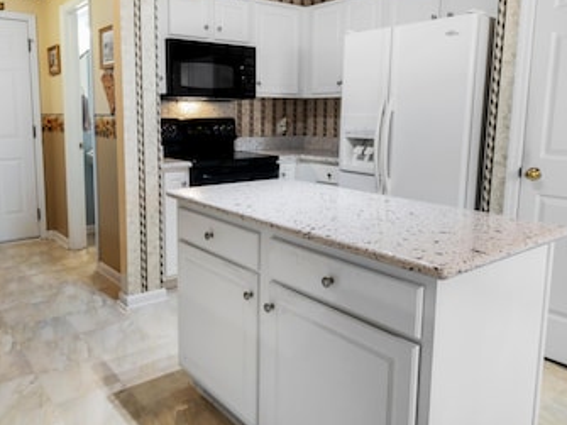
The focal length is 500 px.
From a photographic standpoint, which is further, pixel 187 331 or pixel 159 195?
pixel 159 195

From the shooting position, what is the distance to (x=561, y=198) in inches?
99.3

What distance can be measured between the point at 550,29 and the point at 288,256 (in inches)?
72.1

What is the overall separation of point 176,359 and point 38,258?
2.17m

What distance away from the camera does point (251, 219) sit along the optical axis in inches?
64.8

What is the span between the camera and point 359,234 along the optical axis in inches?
56.5

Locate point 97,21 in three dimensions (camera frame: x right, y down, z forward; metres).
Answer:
(-1.32, -1.36, 3.33)

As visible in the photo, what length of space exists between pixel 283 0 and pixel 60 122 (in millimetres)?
2294

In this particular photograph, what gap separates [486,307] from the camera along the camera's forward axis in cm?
137

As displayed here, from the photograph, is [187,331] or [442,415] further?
[187,331]

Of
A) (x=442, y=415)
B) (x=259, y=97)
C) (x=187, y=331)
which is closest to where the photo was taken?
(x=442, y=415)

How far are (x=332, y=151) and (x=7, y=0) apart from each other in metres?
3.23

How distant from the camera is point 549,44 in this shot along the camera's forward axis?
8.04 feet

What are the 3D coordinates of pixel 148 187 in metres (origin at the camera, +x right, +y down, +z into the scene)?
(-0.88, -0.17, 3.12)

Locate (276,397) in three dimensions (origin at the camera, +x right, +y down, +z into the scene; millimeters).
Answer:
(-31, 611, 1718)

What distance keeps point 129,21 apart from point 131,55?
20 centimetres

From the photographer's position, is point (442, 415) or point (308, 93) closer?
point (442, 415)

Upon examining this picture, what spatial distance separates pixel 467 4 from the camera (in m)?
3.35

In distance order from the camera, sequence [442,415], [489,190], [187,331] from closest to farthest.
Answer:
1. [442,415]
2. [187,331]
3. [489,190]

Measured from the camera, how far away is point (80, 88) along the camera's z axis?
4.00 metres

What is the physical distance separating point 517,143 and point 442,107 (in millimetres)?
483

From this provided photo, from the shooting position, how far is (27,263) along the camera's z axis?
3.93 metres

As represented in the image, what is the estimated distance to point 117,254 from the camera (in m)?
3.50
